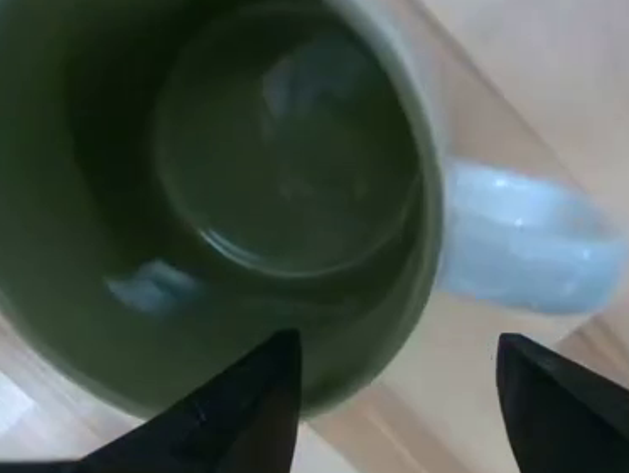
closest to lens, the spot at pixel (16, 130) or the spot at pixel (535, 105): The spot at pixel (16, 130).
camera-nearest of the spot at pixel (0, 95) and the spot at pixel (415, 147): The spot at pixel (0, 95).
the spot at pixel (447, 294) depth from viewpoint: 0.170 metres.
